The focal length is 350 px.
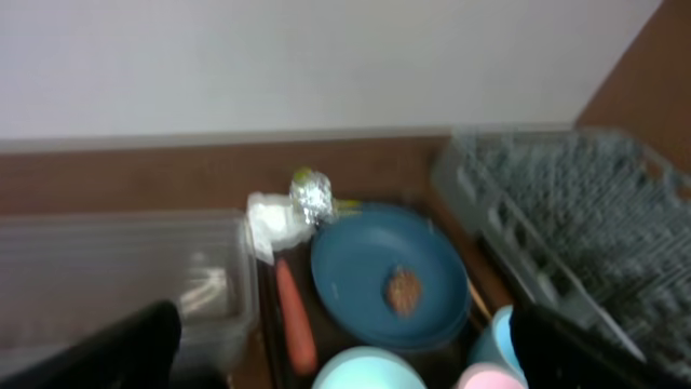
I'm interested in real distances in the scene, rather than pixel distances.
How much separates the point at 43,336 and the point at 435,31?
27.36 inches

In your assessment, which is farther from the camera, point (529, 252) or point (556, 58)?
point (556, 58)

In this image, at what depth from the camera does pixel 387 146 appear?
729 millimetres

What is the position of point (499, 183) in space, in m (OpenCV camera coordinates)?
(0.289, -0.022, 0.669)

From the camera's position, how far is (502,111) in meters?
0.851

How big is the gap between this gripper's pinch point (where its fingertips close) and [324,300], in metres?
0.342

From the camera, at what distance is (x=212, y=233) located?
375 millimetres

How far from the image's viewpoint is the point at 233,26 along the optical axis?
50.6 centimetres

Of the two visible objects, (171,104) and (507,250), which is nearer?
(507,250)

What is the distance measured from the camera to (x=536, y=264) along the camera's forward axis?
0.472 m

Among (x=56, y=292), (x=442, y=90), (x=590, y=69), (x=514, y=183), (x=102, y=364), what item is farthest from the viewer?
(x=590, y=69)

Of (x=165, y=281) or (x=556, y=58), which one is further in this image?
(x=556, y=58)

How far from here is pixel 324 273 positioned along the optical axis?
1.465 feet

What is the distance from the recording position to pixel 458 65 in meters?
0.703

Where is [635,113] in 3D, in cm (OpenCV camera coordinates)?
(70.0, -19.7, 84.6)

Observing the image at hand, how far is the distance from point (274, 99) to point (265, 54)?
0.272 ft

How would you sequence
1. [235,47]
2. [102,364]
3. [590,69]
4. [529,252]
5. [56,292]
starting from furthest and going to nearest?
[590,69] > [235,47] > [529,252] > [56,292] > [102,364]

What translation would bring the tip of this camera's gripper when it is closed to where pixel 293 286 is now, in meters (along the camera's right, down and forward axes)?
(-0.065, 0.077, 0.327)

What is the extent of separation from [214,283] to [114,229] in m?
0.126

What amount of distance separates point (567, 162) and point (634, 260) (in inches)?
10.03

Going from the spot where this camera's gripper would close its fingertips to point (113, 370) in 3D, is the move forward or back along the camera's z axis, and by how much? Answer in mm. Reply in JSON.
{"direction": "back", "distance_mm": 26}

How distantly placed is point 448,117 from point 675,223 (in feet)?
1.591

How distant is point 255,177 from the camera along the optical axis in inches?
22.77

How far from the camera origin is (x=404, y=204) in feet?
1.975

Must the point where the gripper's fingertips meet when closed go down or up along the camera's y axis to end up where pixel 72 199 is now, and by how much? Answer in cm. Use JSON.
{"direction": "up", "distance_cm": 2.7}

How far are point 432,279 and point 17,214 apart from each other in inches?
21.40

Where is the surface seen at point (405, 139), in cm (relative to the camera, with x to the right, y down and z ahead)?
(12.4, -11.9, 76.3)
